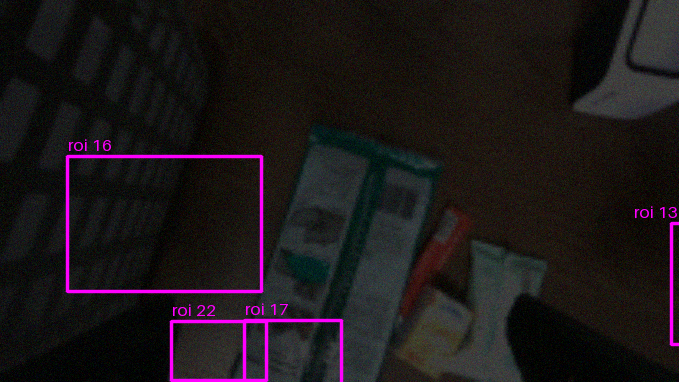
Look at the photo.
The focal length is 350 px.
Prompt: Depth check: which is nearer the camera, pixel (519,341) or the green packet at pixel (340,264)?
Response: pixel (519,341)

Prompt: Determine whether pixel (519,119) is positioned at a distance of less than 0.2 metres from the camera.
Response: nope

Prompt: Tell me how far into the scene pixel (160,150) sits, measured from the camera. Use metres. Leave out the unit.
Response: 0.230

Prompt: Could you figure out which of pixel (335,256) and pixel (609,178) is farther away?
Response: pixel (609,178)

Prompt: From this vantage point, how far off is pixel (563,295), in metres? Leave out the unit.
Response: 0.371

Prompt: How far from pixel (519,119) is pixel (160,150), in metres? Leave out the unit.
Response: 0.357

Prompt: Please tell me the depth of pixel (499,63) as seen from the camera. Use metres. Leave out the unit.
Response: 0.385

